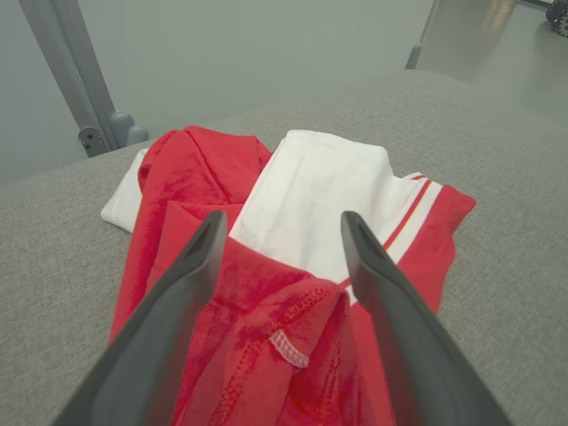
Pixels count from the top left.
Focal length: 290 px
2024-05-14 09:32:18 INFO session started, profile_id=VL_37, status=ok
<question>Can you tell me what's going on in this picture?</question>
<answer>A gripper with two dark fingers is positioned over a crumpled red and white garment or cloth lying on a grey surface.</answer>
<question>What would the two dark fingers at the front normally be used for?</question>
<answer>Gripping and picking up objects</answer>
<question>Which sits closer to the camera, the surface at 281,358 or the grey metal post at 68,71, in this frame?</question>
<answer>The surface at 281,358</answer>
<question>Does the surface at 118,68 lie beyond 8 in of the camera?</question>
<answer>Yes</answer>
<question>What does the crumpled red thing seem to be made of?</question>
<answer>It seems to be made of soft fabric.</answer>
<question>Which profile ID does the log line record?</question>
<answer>The log line records the profile ID VL_37.</answer>
